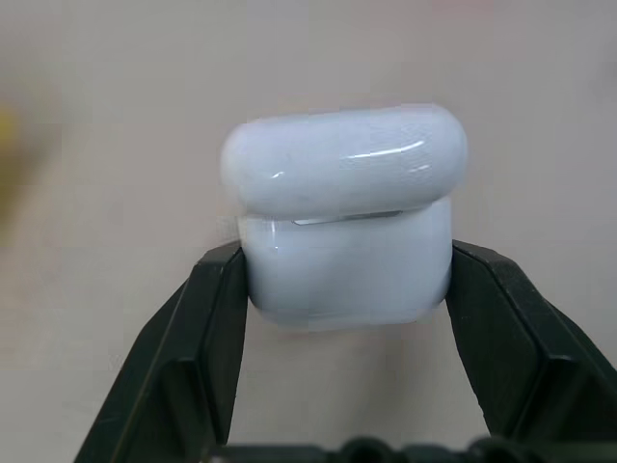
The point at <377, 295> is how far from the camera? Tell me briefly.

8.5cm from the camera.

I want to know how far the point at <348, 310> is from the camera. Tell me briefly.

Maybe 8.6cm.

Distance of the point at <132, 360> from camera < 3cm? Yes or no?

No.

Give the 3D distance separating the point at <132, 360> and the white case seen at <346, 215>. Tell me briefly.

Approximately 4.7cm.

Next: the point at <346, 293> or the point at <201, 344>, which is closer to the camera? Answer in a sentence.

The point at <201, 344> is closest.

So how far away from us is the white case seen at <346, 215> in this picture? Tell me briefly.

Roughly 7.9cm.

